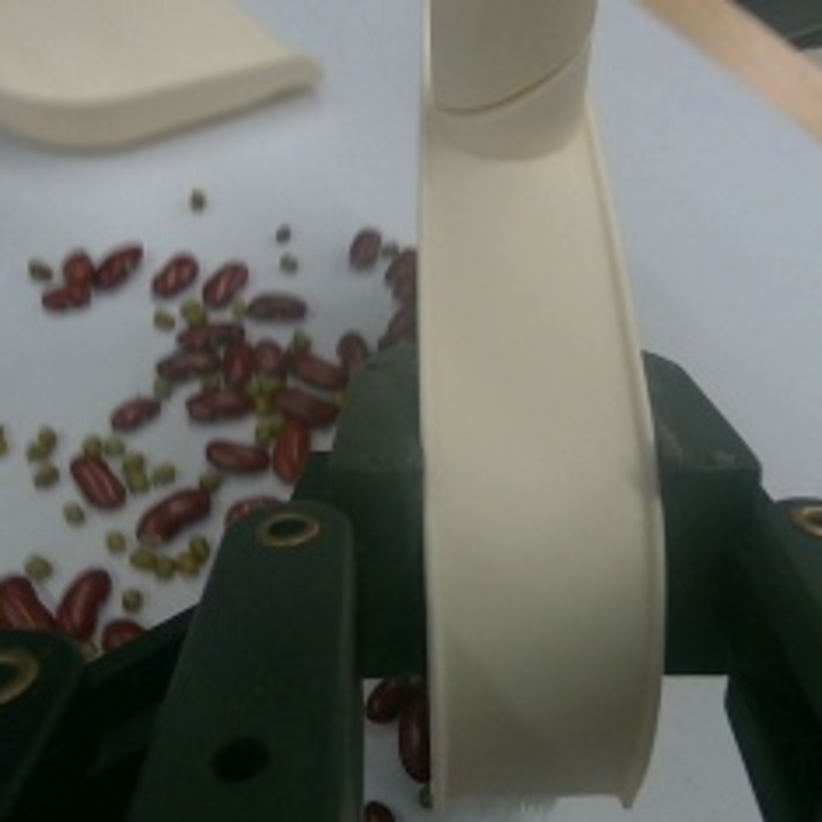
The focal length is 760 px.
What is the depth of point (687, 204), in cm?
27.4
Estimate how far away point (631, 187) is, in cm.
27.3
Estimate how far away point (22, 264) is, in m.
0.198
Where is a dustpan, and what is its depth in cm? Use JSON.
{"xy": [543, 564], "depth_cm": 7.7}
